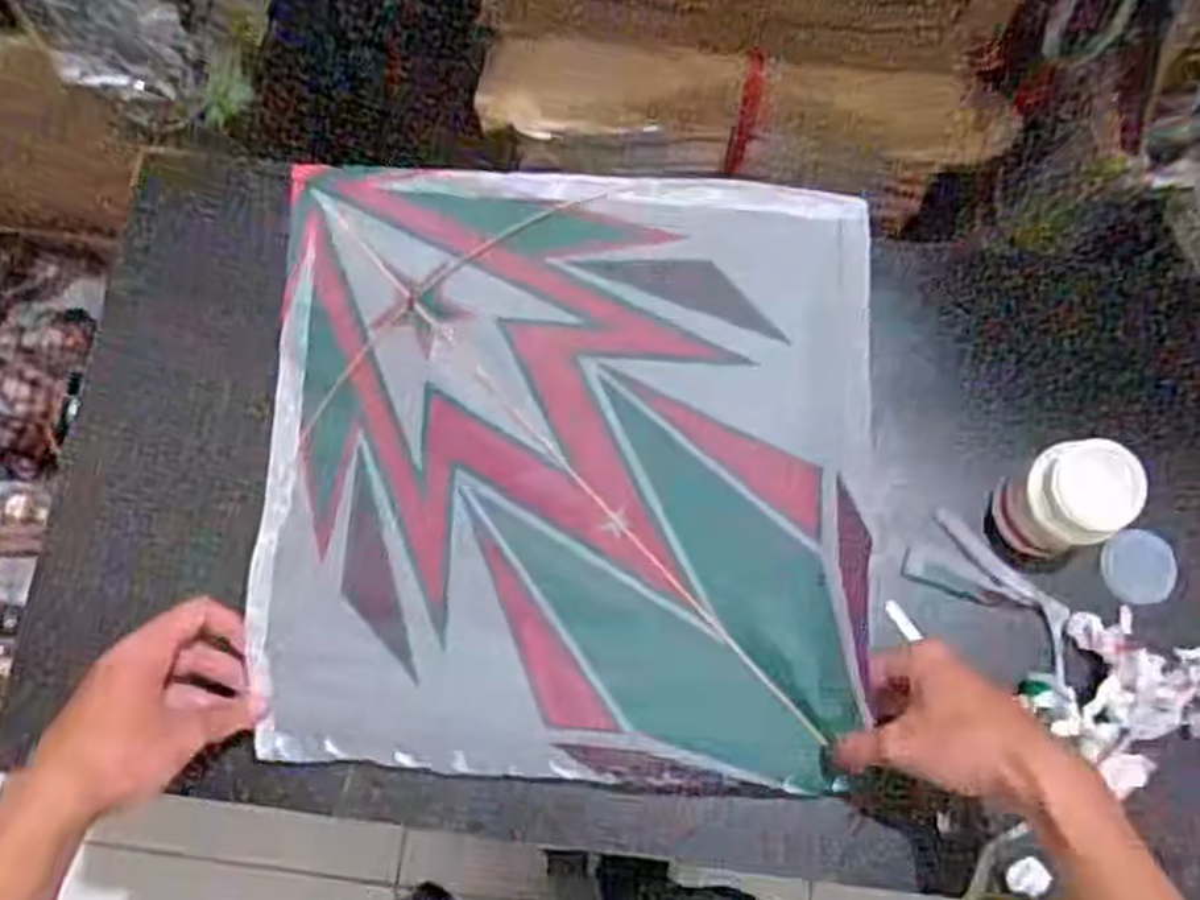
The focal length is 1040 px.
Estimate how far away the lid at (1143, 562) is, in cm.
63.4
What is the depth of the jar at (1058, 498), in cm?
60.2
